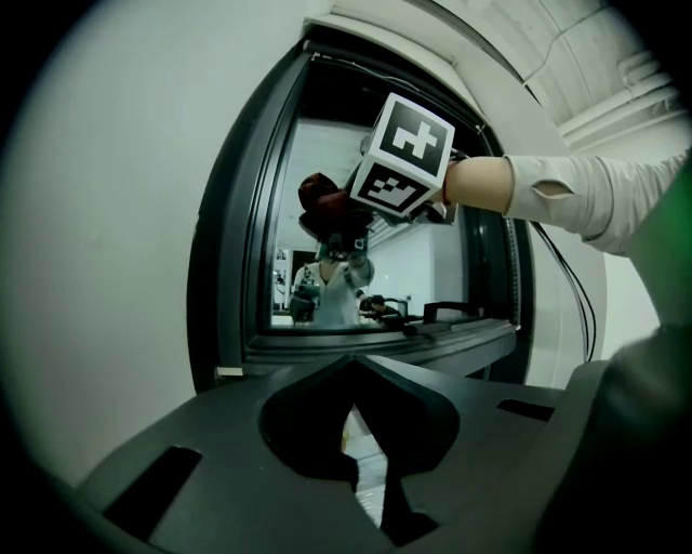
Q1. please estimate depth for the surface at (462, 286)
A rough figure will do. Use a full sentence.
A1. The depth of the surface at (462, 286) is 56 cm.

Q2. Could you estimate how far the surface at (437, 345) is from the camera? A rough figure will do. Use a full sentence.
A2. The surface at (437, 345) appears at a camera distance of 25 cm.

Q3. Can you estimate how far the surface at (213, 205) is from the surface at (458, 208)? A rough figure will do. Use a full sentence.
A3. From the surface at (458, 208) to the surface at (213, 205) it is 76 cm.

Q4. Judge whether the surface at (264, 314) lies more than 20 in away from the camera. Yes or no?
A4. No

